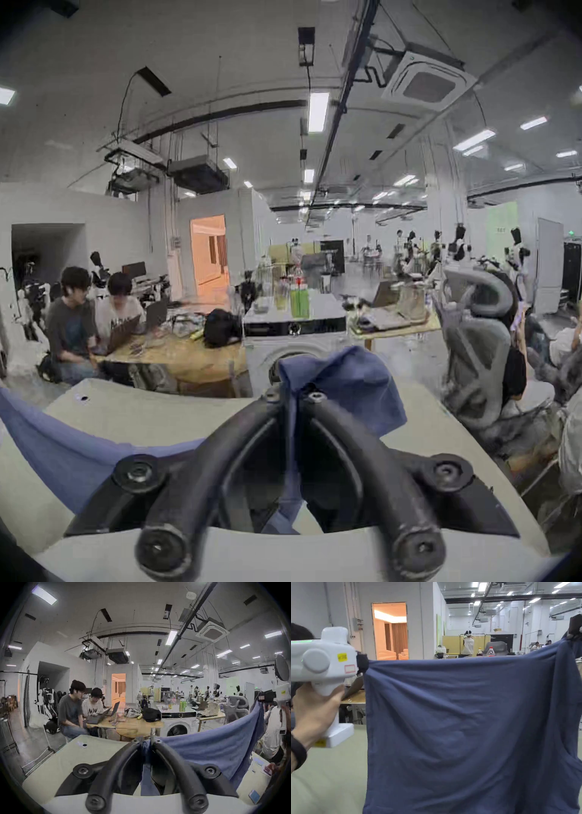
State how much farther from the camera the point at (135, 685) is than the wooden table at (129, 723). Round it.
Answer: Looks like 5.0 m.
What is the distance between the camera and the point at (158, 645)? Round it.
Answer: Its depth is about 6.4 m.
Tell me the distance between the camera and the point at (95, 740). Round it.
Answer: Its depth is about 0.8 m.
